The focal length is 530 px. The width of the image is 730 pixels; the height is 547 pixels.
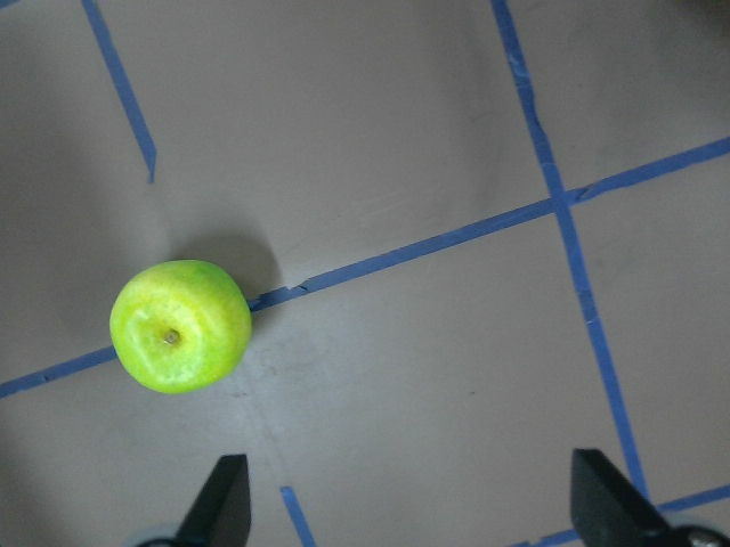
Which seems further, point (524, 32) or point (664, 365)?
point (664, 365)

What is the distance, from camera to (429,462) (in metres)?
0.382

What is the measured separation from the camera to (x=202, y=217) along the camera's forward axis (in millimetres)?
355

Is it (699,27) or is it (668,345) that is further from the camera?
(668,345)

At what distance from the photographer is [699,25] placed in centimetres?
32.1

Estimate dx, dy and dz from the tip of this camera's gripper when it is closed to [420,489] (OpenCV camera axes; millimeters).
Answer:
(27, 100, 227)

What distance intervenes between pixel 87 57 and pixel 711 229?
0.417 metres

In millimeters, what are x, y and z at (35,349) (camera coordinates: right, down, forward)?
(-236, 54, 377)

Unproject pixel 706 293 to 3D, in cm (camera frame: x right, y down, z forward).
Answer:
(22.6, 1.3, 35.2)

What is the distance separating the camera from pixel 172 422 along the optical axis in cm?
38.4

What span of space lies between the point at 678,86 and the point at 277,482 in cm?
38.0

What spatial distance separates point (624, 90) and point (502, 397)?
0.706ft

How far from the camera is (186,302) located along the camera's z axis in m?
0.307

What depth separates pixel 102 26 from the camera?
333 mm

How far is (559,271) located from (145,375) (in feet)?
0.880

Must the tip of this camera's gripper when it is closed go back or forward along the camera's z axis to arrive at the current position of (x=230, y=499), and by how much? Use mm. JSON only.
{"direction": "back", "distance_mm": 33}

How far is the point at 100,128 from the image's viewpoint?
1.133 feet

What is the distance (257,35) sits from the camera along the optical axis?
33.1cm

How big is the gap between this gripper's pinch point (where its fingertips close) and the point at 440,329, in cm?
20.7

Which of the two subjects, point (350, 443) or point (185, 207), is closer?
point (185, 207)

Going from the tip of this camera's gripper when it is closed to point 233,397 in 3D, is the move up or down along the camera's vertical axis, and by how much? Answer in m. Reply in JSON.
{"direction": "down", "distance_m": 0.031}

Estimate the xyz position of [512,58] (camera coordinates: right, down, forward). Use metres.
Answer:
(0.090, -0.133, 0.328)

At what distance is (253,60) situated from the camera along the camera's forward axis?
1.095 feet

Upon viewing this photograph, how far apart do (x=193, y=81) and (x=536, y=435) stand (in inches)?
13.12

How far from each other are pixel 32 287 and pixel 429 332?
277 mm
